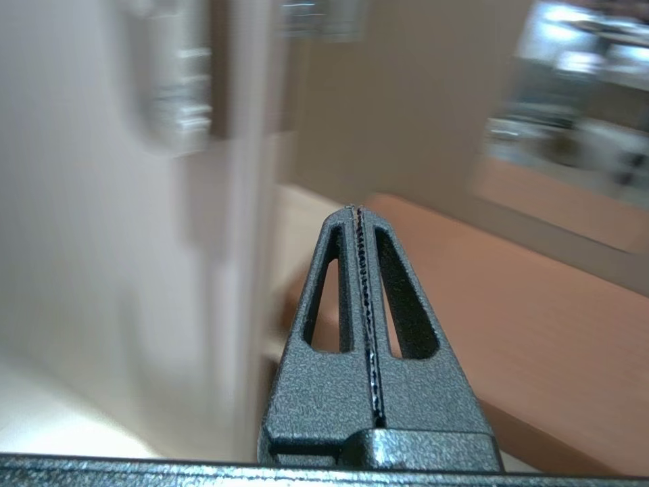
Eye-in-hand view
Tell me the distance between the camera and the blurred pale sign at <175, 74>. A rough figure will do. As far as I can tell, the blurred pale sign at <175, 74> is 0.34 m from the camera.
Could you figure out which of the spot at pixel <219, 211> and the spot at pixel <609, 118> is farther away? Out of the spot at pixel <219, 211> and the spot at pixel <609, 118>, the one further from the camera is the spot at pixel <609, 118>.
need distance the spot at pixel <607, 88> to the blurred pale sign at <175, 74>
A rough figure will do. The straight-line distance between the spot at pixel <607, 88> and the blurred pale sign at <175, 74> is 0.74 m.
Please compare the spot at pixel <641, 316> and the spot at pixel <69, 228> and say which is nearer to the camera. In the comparison between the spot at pixel <641, 316> and the spot at pixel <69, 228>, the closer to the camera is the spot at pixel <69, 228>.
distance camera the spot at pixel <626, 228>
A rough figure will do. The distance from the camera to the spot at pixel <626, 228> is 0.85 m.
